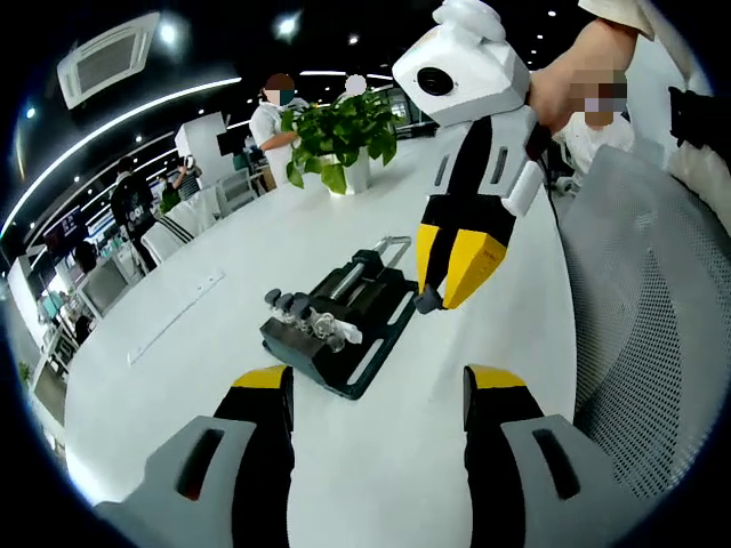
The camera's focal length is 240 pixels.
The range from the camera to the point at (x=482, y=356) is 19 cm.
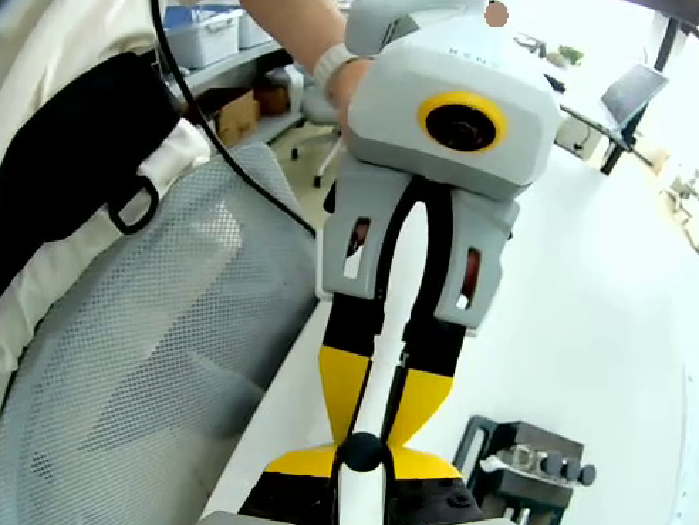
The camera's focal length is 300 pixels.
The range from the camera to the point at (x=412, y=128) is 8 cm.
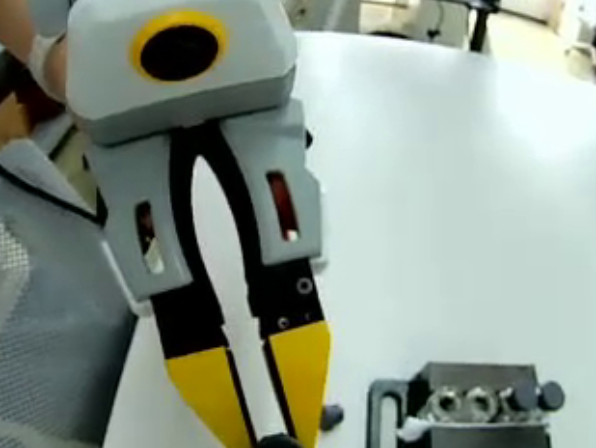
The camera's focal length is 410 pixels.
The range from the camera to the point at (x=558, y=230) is 38 cm.
